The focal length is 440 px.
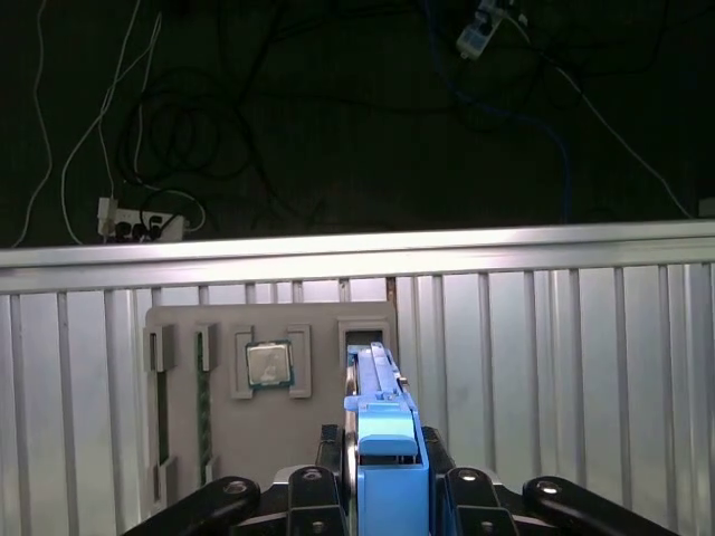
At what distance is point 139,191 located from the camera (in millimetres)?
1169

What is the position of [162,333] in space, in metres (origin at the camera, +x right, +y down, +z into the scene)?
(-0.151, 0.046, 0.340)

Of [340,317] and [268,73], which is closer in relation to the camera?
[340,317]

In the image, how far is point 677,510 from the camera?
0.381m

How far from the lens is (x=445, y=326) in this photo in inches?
14.78

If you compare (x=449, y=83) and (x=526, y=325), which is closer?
(x=526, y=325)

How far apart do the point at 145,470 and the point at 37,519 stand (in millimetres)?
99

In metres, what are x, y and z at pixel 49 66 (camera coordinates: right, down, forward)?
(-0.828, -0.558, 1.175)

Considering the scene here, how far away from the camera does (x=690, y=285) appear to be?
38.2 centimetres

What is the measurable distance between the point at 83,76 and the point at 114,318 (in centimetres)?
112.3

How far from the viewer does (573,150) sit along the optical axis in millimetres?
1225

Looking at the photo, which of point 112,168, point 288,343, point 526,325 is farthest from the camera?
point 112,168

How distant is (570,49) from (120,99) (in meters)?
1.238

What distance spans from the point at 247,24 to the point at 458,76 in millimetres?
584

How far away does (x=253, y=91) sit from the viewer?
3.845 feet

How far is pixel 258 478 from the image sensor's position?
365 millimetres

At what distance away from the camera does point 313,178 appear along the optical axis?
1.181 m

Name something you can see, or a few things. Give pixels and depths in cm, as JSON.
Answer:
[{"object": "processor chip", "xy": [268, 365], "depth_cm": 35.1}, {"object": "disk", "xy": [378, 402], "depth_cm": 15.0}, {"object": "ribbed metal table", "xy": [559, 370], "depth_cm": 37.9}, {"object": "grey holder tray", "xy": [325, 335], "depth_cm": 36.3}]
